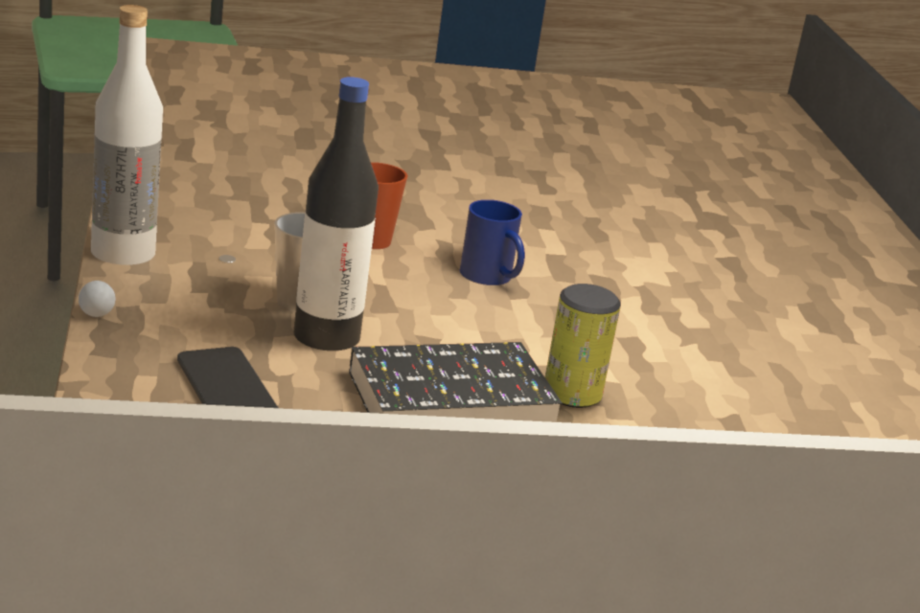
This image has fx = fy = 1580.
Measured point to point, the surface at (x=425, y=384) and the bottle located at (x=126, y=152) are 0.46 metres apart.
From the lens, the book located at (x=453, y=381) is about 1.67 metres away.
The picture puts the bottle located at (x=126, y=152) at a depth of 1.81 metres.
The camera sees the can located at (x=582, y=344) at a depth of 1.68 metres.
